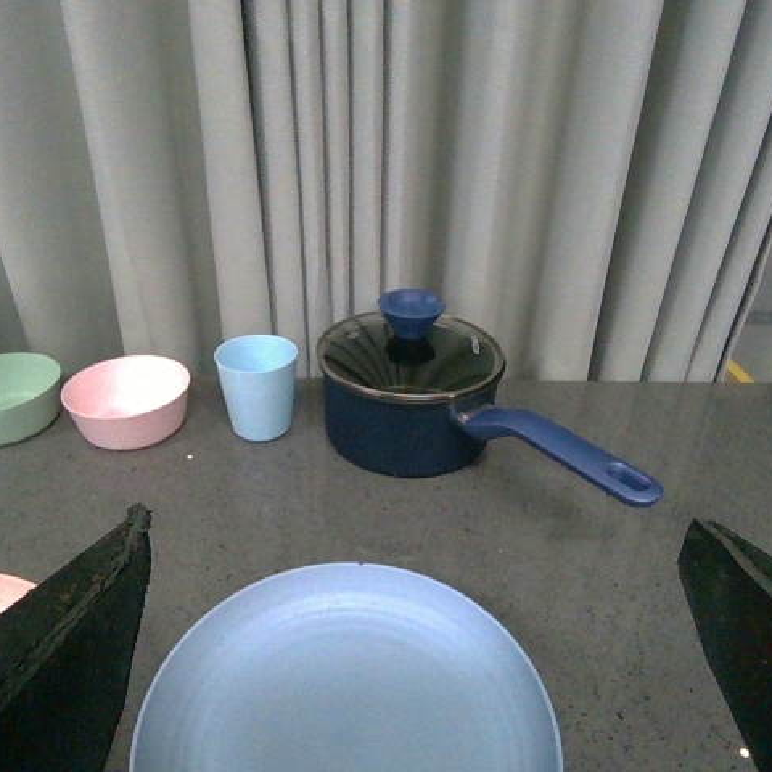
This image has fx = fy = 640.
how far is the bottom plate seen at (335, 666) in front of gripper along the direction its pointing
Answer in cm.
I'd say 18.2 cm.
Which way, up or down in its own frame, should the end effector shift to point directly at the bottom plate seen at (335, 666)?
Move the gripper down.
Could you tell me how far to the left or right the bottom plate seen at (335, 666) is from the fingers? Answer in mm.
Best guess: 21 mm to the left.
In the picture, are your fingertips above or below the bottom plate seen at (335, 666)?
In the picture, the fingertips are above the bottom plate seen at (335, 666).
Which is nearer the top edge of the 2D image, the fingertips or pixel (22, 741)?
The fingertips are nearer the top of the 2D image than pixel (22, 741).
